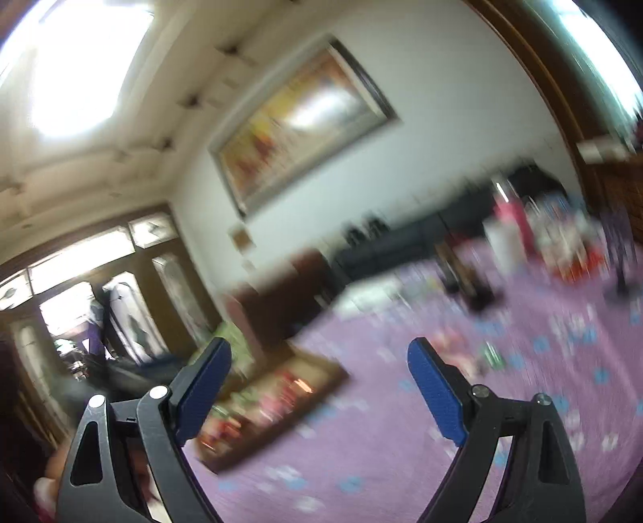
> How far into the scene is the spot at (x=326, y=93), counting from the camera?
roughly 1697 mm
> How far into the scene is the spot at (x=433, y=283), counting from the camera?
roughly 625 mm
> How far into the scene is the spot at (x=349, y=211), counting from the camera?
roughly 1998 mm
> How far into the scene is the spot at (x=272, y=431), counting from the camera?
roughly 326 mm
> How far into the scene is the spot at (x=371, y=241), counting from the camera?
roughly 1784 mm
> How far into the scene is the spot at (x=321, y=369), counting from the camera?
roughly 478 mm
